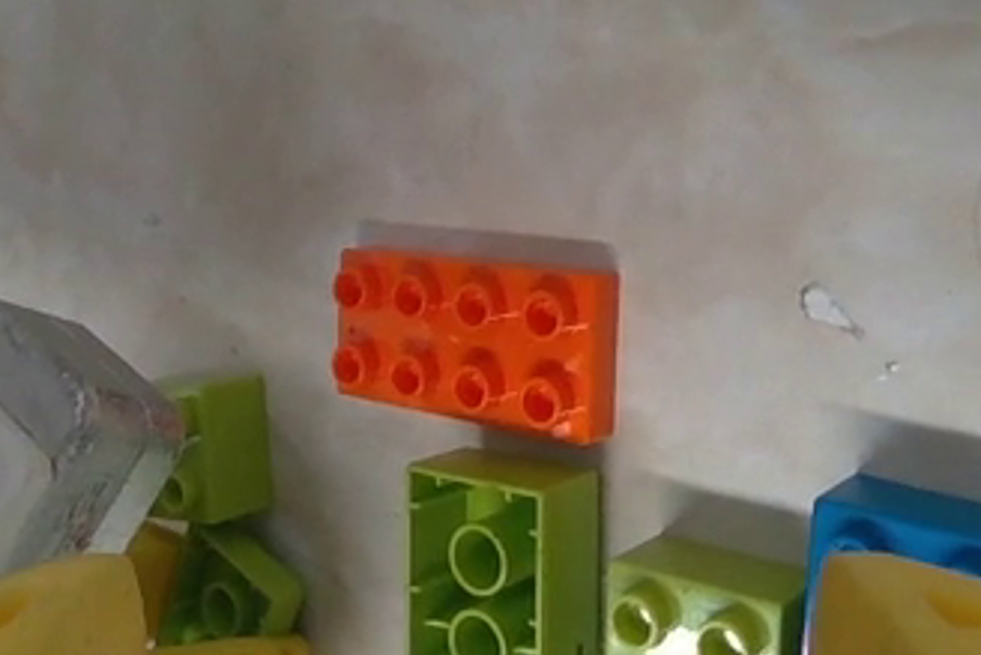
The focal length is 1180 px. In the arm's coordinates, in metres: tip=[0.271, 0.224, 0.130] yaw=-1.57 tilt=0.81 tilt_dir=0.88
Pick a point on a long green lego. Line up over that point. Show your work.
Long green lego: pixel (506, 530)
Going straight down, the gripper lands at: (940, 407)
Offset right in the image ≈ -0.071 m
Offset up in the image ≈ -0.027 m
Image right, in the arm's axes = (cos(yaw), sin(yaw)) = (cos(-1.57), sin(-1.57)) = (0.001, -1.000)
Image up, in the arm's axes = (-sin(yaw), cos(yaw)) = (1.000, 0.001)
Move = offset right × image right + offset up × image up = -0.071 × (0.001, -1.000) + (-0.027) × (1.000, 0.001) = (-0.027, 0.071) m
Goal = tip + move = (0.271, 0.224) + (-0.027, 0.071) = (0.244, 0.295) m
Distance to move = √((-0.027)² + 0.071²) = 0.076 m
Lined up before moving (within 0.02 m)? 0.076 ≥ 0.02, so no
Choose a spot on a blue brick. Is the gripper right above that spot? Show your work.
Blue brick: pixel (883, 515)
Going straight down, the gripper lands at: (940, 407)
Offset right in the image ≈ -0.003 m
Offset up in the image ≈ -0.014 m
Image right, in the arm's axes = (cos(yaw), sin(yaw)) = (cos(-1.57), sin(-1.57)) = (0.001, -1.000)
Image up, in the arm's axes = (-sin(yaw), cos(yaw)) = (1.000, 0.001)
Move = offset right × image right + offset up × image up = -0.003 × (0.001, -1.000) + (-0.014) × (1.000, 0.001) = (-0.014, 0.003) m
Goal = tip + move = (0.271, 0.224) + (-0.014, 0.003) = (0.257, 0.227) m
Distance to move = √((-0.014)² + 0.003²) = 0.014 m
Lined up (within 0.02 m)? 0.014 < 0.02, so yes
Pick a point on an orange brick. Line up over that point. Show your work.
Orange brick: pixel (486, 342)
Going straight down, the gripper lands at: (940, 407)
Offset right in the image ≈ -0.082 m
Offset up in the image ≈ 0.005 m
Image right, in the arm's axes = (cos(yaw), sin(yaw)) = (cos(-1.57), sin(-1.57)) = (0.001, -1.000)
Image up, in the arm's axes = (-sin(yaw), cos(yaw)) = (1.000, 0.001)
Move = offset right × image right + offset up × image up = -0.082 × (0.001, -1.000) + 0.005 × (1.000, 0.001) = (0.005, 0.082) m
Goal = tip + move = (0.271, 0.224) + (0.005, 0.082) = (0.276, 0.306) m
Distance to move = √(0.005² + 0.082²) = 0.082 m
Lined up before moving (within 0.02 m)? 0.082 ≥ 0.02, so no
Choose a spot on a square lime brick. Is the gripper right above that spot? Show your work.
Square lime brick: pixel (219, 483)
Going straight down, the gripper lands at: (940, 407)
Offset right in the image ≈ -0.155 m
Offset up in the image ≈ -0.031 m
Image right, in the arm's axes = (cos(yaw), sin(yaw)) = (cos(-1.57), sin(-1.57)) = (0.001, -1.000)
Image up, in the arm's axes = (-sin(yaw), cos(yaw)) = (1.000, 0.001)
Move = offset right × image right + offset up × image up = -0.155 × (0.001, -1.000) + (-0.031) × (1.000, 0.001) = (-0.031, 0.155) m
Goal = tip + move = (0.271, 0.224) + (-0.031, 0.155) = (0.240, 0.379) m
Distance to move = √((-0.031)² + 0.155²) = 0.158 m
Lined up (within 0.02 m)? 0.158 ≥ 0.02, so no
